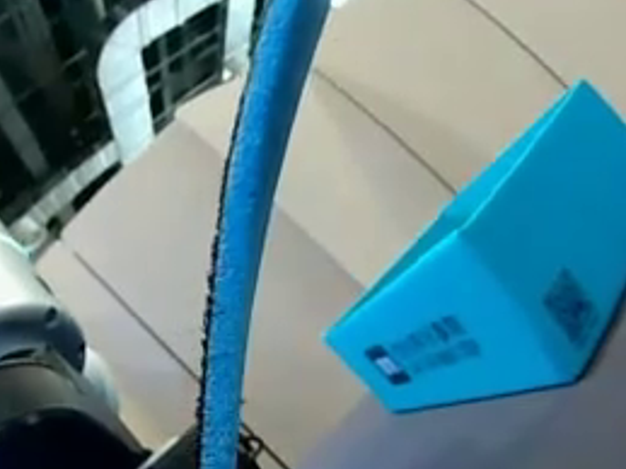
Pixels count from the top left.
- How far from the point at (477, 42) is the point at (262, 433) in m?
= 1.98
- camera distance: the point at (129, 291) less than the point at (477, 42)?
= yes
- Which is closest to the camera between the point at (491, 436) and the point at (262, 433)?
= point at (491, 436)
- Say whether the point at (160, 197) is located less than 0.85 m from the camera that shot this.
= no
